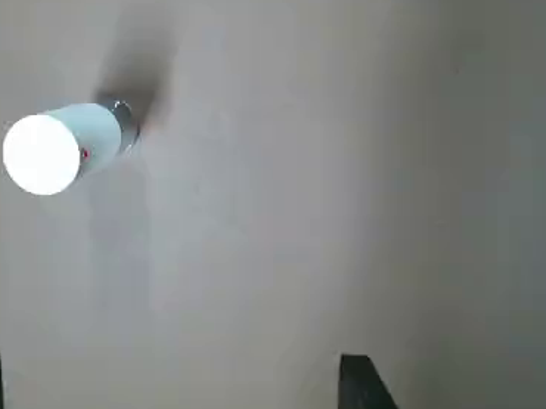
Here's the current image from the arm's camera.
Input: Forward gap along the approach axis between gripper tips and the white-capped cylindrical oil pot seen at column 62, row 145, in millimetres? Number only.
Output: 265
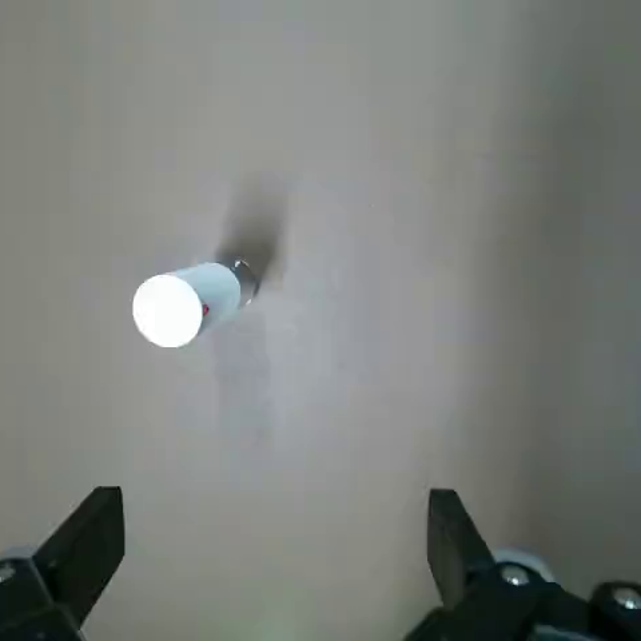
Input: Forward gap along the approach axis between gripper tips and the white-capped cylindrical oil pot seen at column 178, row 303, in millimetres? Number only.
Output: 264
